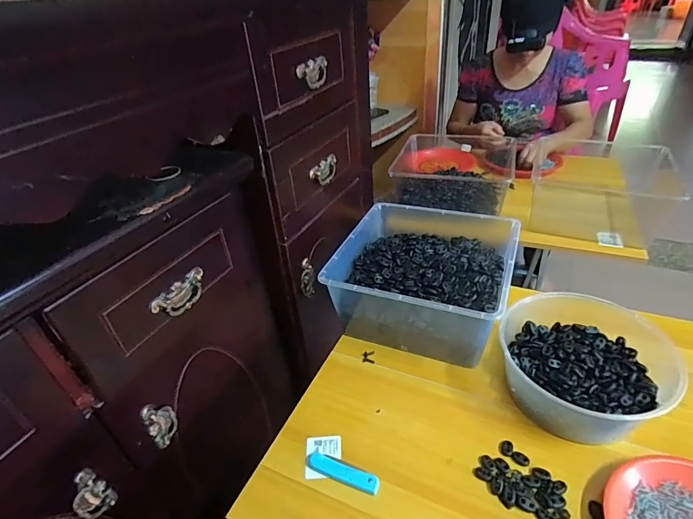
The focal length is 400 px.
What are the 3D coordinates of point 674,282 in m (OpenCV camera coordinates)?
(1.359, 0.095, 1.652)

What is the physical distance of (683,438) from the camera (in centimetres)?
58.0

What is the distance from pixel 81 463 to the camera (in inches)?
19.17

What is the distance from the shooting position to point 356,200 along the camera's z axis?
94.9 cm

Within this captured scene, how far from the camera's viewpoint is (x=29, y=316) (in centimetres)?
38.3

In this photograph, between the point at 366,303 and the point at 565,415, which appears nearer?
the point at 565,415

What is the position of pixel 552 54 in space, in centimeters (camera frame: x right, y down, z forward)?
(73.5, -73.1, 142.1)

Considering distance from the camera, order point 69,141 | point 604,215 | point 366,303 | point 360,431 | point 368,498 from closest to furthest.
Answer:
point 69,141 < point 368,498 < point 360,431 < point 366,303 < point 604,215

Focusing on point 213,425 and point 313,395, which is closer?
point 313,395

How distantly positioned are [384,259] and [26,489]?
59.5cm

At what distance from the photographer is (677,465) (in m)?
0.498

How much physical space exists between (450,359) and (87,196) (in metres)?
0.555

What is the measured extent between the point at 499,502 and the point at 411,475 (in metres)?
0.113

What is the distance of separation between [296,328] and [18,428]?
1.660ft

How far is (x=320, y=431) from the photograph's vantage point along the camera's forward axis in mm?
595

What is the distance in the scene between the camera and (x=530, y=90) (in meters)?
1.412

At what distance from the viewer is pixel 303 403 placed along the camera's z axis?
2.066 ft

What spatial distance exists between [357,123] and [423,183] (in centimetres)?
34.6

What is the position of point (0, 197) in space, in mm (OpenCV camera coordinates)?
(-275, -49, 317)

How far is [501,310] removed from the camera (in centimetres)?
57.5

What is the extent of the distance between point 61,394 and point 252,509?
0.888 ft

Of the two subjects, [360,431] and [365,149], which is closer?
[360,431]

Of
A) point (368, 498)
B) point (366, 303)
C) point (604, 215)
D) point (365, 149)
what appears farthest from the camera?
point (604, 215)
